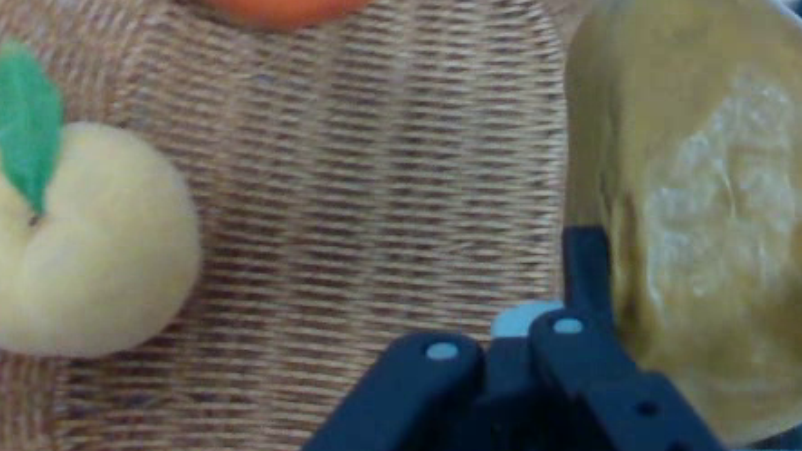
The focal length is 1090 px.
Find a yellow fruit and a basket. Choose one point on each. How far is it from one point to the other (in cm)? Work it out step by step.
Yellow fruit: at (87, 281), depth ≈ 33.8 cm
Basket: at (370, 158), depth ≈ 41.5 cm
Offset across the image ≈ 8.2 cm
Depth offset = 41.5 - 33.8 = 7.7 cm
Distance = √(offset across the image² + depth offset²) = √(8.2² + 7.7²) = 11.2 cm
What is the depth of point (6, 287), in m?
0.330
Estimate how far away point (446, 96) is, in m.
0.422
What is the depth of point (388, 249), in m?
0.407
